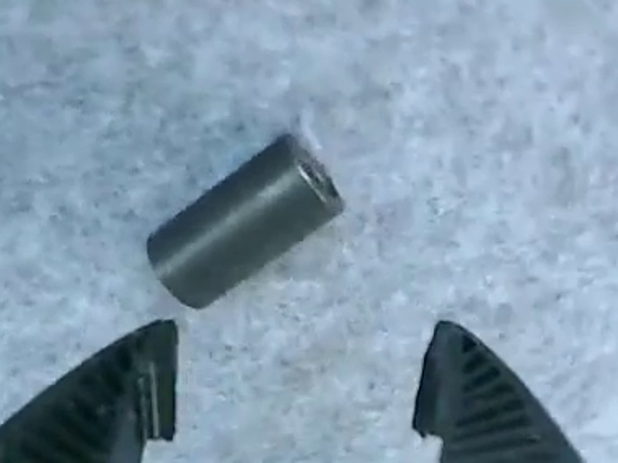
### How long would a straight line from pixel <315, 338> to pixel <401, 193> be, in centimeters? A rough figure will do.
about 4 centimeters

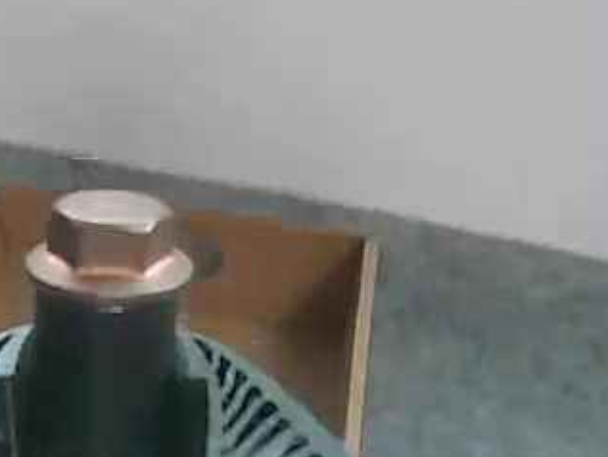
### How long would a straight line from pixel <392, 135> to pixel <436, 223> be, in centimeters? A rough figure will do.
about 6 centimeters

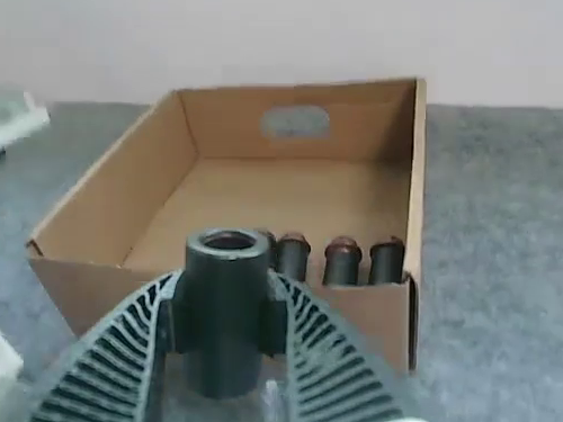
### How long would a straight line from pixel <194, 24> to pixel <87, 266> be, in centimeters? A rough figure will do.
about 30 centimeters

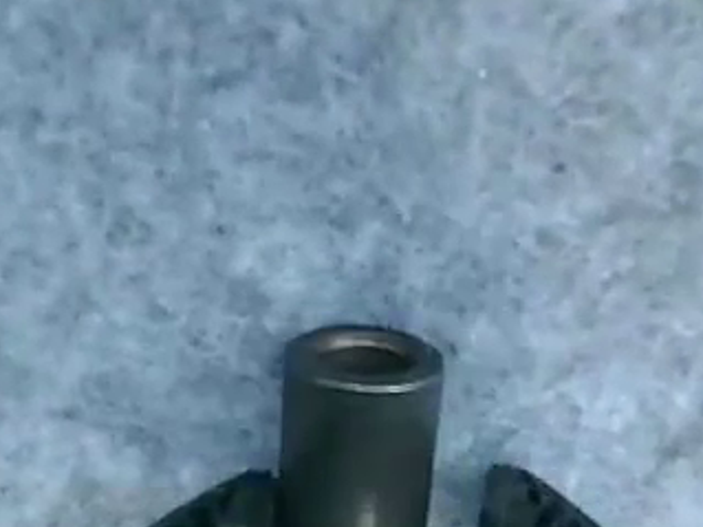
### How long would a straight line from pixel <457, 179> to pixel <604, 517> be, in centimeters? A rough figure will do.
about 5 centimeters

